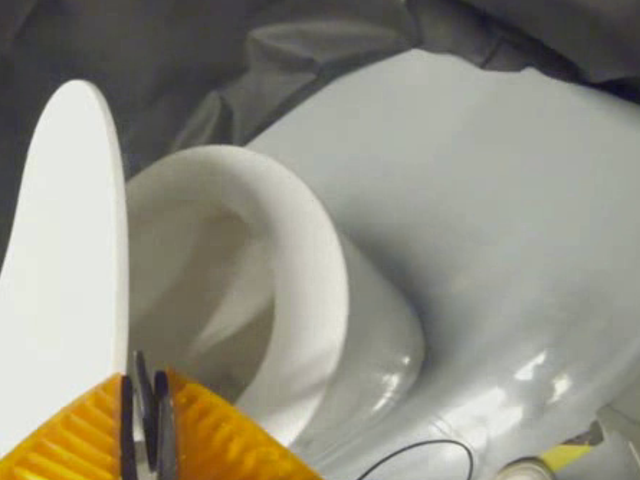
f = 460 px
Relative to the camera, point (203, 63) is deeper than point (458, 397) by 34.8 centimetres.
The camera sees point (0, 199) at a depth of 85.9 centimetres.
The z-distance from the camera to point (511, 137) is 69.4 centimetres.
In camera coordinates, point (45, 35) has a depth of 69.3 centimetres.
